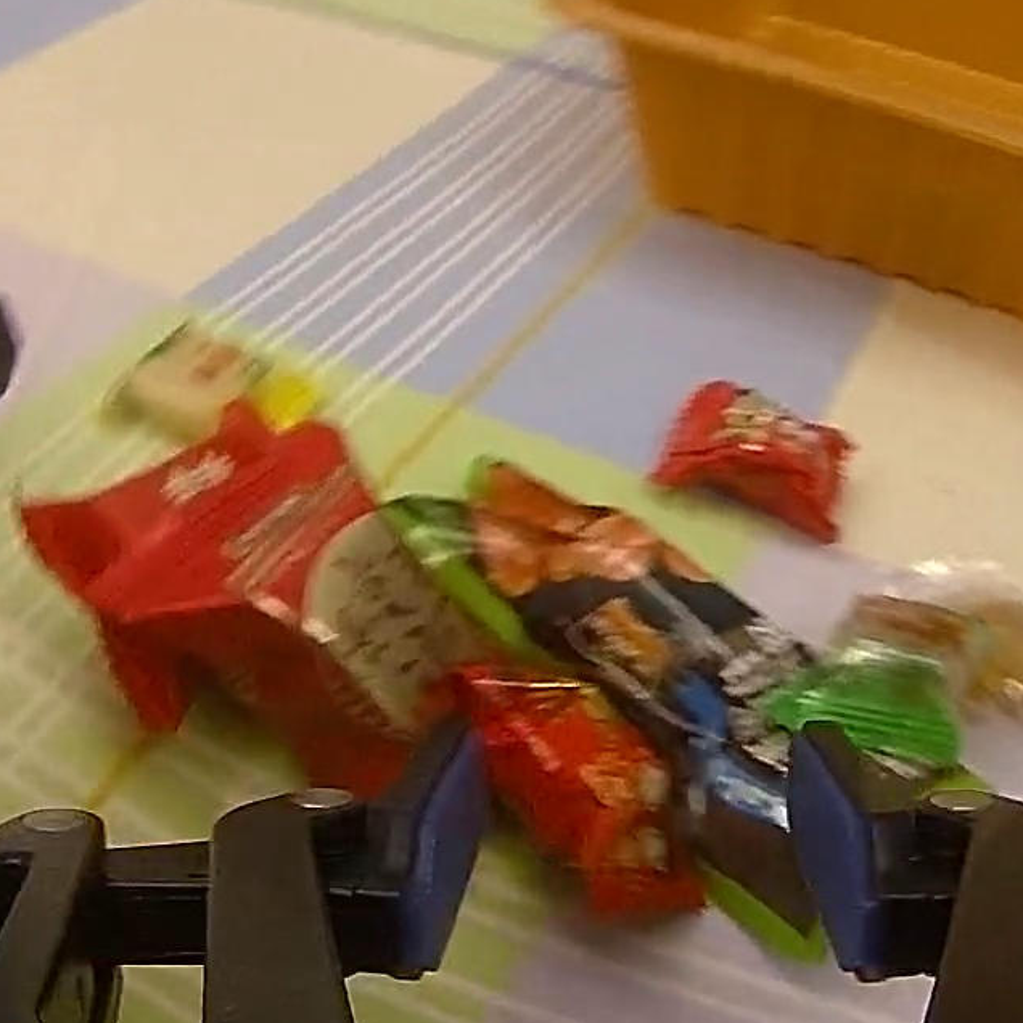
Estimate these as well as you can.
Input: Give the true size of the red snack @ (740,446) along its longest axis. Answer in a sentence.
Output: Based on the photo, the length of the red snack @ (740,446) is estimated at 3.7 cm.
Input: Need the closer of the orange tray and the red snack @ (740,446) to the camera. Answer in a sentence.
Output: Comparing the orange tray with the red snack @ (740,446), the nearer to the camera is the red snack.
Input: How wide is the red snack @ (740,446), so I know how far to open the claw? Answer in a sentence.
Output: The width of the red snack @ (740,446) is 2.1 cm.
